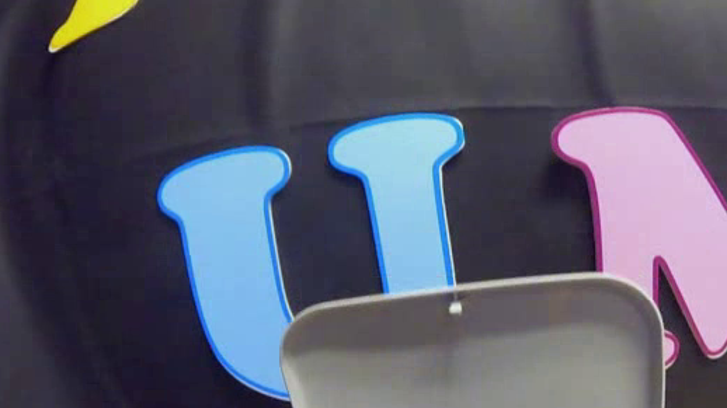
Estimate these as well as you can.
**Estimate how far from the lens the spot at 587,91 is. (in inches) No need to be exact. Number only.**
16

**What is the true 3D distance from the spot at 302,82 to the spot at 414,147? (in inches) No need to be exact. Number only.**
6

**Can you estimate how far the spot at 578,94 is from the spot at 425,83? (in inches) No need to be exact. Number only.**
6

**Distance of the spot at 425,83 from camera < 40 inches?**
yes

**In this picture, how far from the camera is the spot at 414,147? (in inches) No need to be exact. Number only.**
17

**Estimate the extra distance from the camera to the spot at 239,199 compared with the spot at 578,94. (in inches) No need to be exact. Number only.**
3

